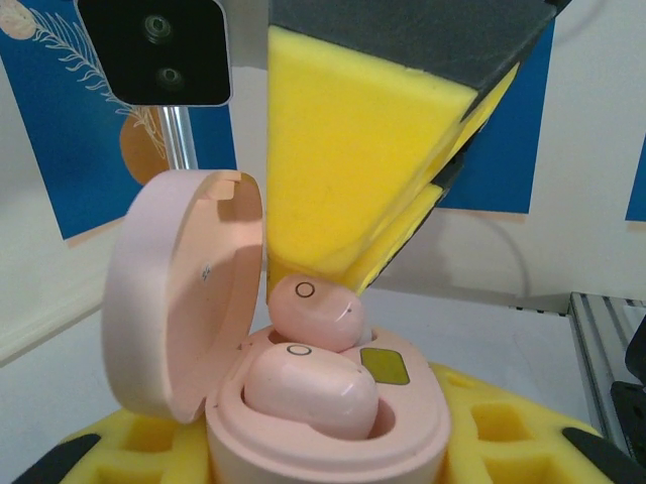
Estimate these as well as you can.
**From the camera's point of view, which is nearer: the surface at x=49, y=213 or the surface at x=461, y=291?**
I'd say the surface at x=49, y=213.

**How far is the surface at x=477, y=215 from me, looking through this camera?**
Maybe 25.3 inches.

**Compare the depth of the surface at x=214, y=230 and the surface at x=457, y=287. Which is farther?**
The surface at x=457, y=287 is farther.

**What's the depth to the surface at x=3, y=269?**
21.5 inches, roughly.

